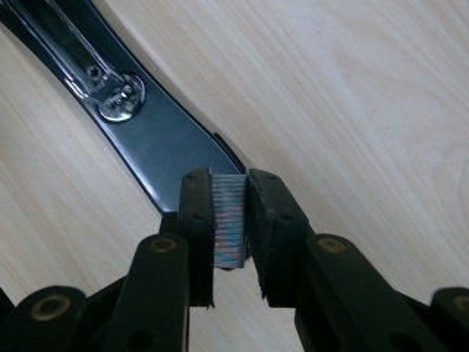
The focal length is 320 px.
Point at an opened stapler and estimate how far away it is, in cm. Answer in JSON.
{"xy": [134, 125], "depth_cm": 16.8}
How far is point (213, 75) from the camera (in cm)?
17.8
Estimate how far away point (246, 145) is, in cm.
17.8
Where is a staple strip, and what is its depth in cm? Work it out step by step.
Location: (229, 220)
Edges: (228, 175), (228, 269)
Size in the image = 269 − 175 = 94 px
Physical size ≈ 3.0 cm
Depth = focal length × physical size ÷ size in the image = 320 × 3.0 ÷ 94 = 10.2 cm
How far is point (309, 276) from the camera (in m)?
0.068
